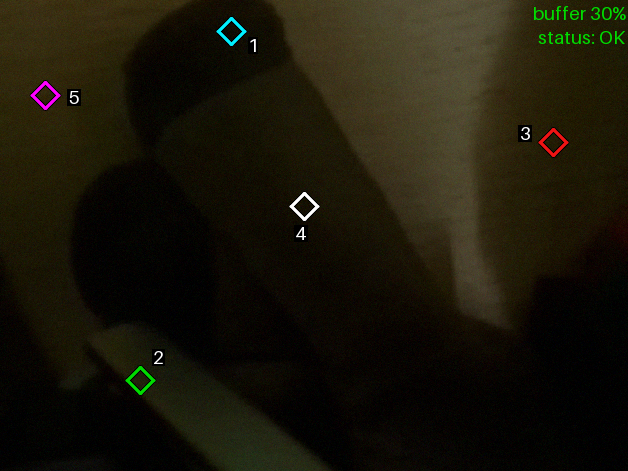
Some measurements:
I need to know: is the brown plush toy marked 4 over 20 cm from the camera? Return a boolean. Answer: False
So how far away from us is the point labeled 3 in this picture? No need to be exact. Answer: 20 cm.
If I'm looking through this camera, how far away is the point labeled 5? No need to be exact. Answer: 17 cm.
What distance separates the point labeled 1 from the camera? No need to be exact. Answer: 14 cm.
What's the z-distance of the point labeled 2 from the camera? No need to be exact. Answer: 12 cm.
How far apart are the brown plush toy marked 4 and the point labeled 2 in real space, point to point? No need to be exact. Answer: 4 cm.
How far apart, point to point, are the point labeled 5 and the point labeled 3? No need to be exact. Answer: 11 cm.
